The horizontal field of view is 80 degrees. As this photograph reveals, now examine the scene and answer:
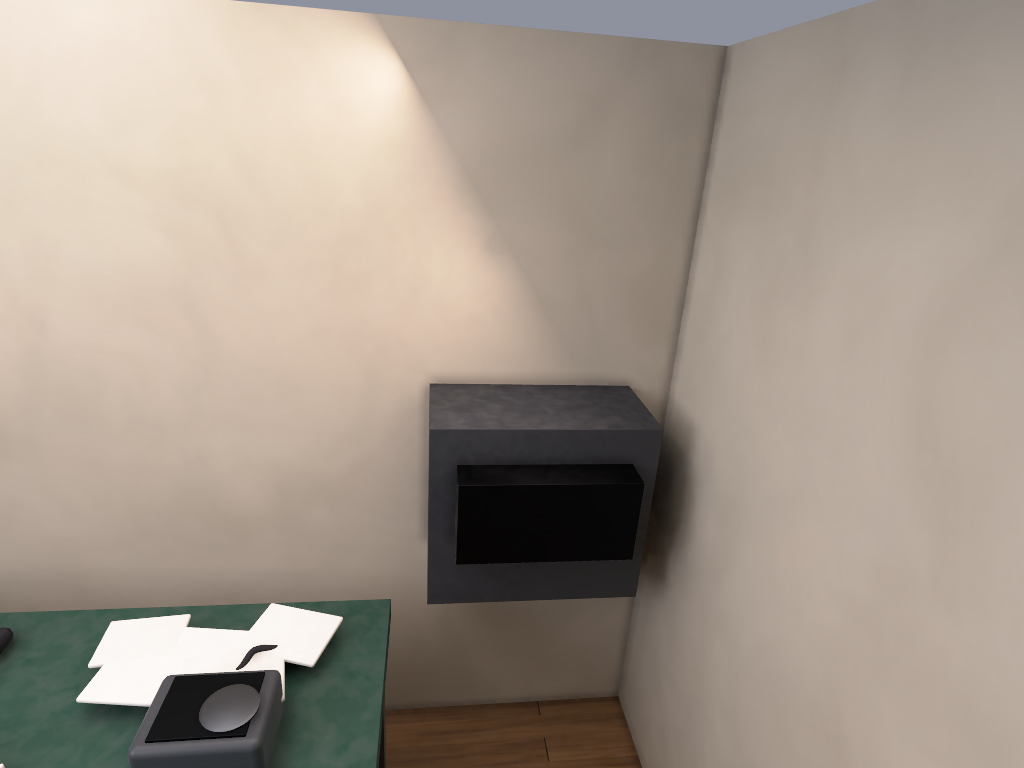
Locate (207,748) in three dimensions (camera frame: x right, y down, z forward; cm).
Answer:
(-57.0, 68.2, 114.3)

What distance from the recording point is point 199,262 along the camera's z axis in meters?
1.57

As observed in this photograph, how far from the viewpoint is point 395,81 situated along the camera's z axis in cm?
147.0

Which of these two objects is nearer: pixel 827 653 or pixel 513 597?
pixel 827 653

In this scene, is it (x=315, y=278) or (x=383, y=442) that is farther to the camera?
(x=383, y=442)

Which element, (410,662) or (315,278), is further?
(410,662)

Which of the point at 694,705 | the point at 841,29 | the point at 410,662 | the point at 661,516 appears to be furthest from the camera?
the point at 410,662

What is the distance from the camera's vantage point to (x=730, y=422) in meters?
1.50

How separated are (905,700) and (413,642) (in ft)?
5.13

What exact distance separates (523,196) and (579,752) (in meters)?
1.85

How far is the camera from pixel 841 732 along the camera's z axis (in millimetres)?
1085

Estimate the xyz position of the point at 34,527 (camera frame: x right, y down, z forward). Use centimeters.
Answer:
(-139.5, 41.9, 178.5)

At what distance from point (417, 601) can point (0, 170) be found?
5.379 feet

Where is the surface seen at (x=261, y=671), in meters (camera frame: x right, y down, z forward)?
(-0.536, 0.615, 1.306)

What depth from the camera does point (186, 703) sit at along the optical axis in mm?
1215

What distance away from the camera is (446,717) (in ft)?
7.24

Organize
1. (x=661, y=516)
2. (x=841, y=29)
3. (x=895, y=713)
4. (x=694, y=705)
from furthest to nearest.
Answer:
(x=661, y=516) → (x=694, y=705) → (x=841, y=29) → (x=895, y=713)

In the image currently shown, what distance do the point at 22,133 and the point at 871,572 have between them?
199.1 centimetres

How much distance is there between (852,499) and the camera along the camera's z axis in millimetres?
1064

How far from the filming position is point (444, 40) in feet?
4.76

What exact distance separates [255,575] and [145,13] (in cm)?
154.5

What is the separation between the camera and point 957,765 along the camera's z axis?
2.783 ft

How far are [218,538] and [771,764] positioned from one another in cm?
159.7
